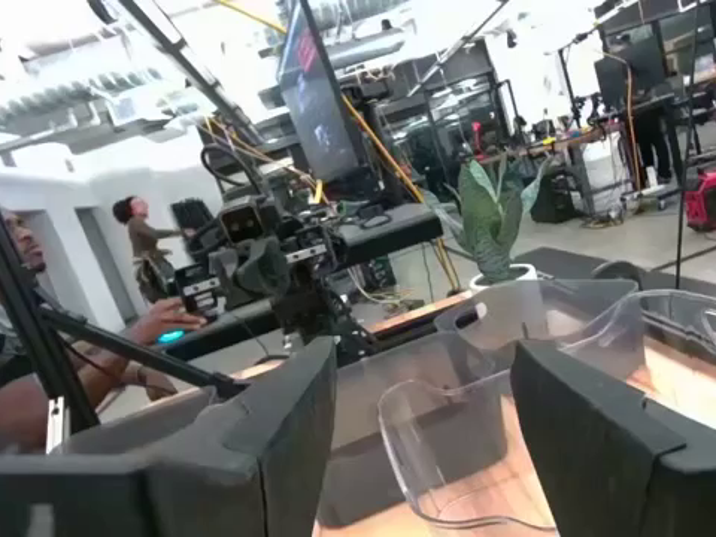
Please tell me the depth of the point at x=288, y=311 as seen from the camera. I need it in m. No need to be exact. I'd say 0.70m.
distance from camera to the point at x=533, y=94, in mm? Roughly 4904mm.
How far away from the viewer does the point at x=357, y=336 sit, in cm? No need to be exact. About 73cm.
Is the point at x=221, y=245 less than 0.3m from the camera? No
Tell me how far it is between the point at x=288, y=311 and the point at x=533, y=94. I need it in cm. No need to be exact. ~498cm
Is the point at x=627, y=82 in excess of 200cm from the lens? Yes
